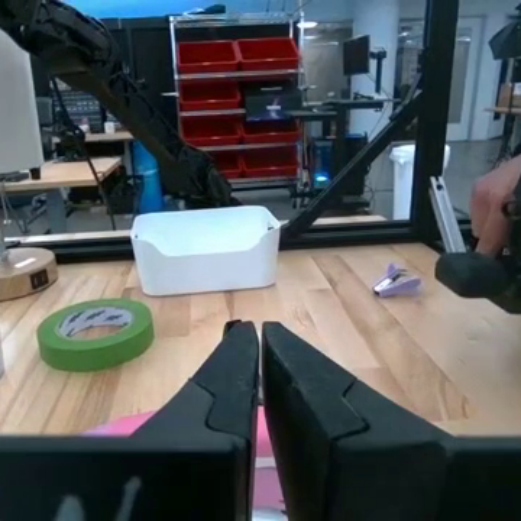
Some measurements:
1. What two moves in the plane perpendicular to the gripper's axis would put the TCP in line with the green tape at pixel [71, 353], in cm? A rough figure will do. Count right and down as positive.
-15, 18
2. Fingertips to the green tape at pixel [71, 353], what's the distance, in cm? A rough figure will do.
38
